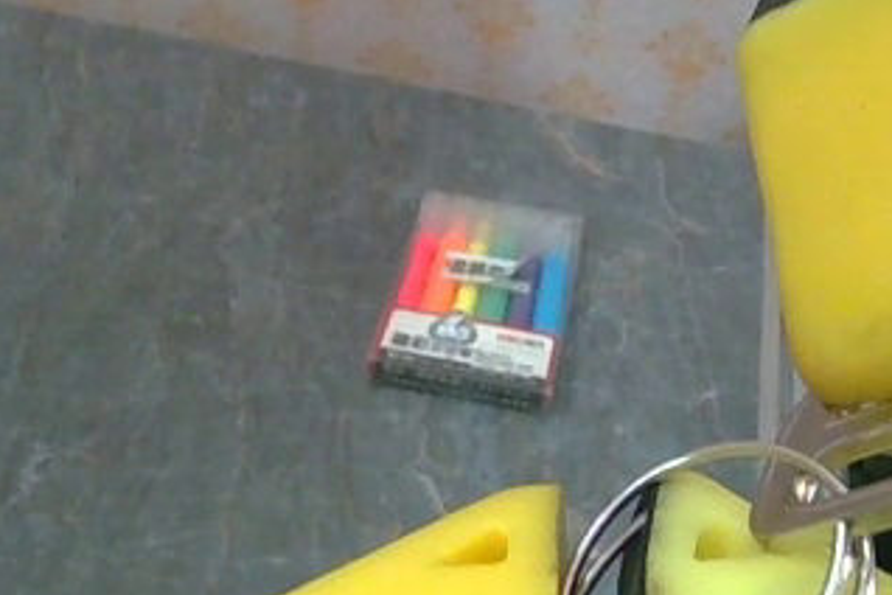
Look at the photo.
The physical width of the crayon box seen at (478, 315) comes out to 9cm.
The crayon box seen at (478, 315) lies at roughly 59cm from the camera.
